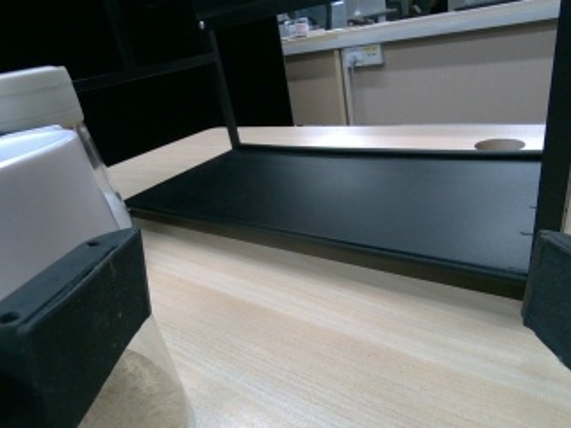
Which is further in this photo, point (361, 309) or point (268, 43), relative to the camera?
point (268, 43)

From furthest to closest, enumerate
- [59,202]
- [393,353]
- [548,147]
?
[393,353] > [548,147] > [59,202]

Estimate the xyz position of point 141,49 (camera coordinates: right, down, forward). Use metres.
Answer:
(-0.509, -0.586, 1.385)

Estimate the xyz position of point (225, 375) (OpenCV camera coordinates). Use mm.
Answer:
(-30, 82, 196)

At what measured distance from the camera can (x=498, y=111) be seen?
147.0 cm

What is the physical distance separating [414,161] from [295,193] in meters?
0.135

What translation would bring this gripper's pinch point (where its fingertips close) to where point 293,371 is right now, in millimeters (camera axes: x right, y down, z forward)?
(-8, 69, 78)

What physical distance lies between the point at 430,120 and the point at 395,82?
0.701ft

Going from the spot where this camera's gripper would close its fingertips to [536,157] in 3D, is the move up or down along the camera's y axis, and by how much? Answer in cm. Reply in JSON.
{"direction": "up", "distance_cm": 6.2}

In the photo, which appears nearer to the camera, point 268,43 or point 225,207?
point 225,207

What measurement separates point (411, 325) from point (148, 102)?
4.665 feet

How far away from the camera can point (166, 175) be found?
1.794 feet

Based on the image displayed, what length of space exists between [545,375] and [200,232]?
27.7 centimetres

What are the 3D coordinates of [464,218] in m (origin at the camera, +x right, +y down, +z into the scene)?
(0.133, 0.003, 0.282)

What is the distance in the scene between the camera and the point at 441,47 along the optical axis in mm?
1447

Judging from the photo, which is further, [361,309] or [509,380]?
[361,309]

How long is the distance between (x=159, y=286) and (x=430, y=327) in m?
0.188

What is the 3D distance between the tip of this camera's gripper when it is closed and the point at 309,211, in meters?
0.226

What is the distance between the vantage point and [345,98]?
171.2 cm

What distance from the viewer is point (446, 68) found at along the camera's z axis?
4.831 ft

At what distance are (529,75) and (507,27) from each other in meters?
0.189

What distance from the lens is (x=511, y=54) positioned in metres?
1.373

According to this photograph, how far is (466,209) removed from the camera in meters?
0.294

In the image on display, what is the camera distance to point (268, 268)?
281 millimetres

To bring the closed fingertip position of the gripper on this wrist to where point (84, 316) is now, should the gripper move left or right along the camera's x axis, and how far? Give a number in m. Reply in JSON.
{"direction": "left", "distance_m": 0.045}

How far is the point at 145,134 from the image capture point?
56.67 inches

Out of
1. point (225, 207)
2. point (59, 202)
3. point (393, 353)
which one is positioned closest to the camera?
point (59, 202)
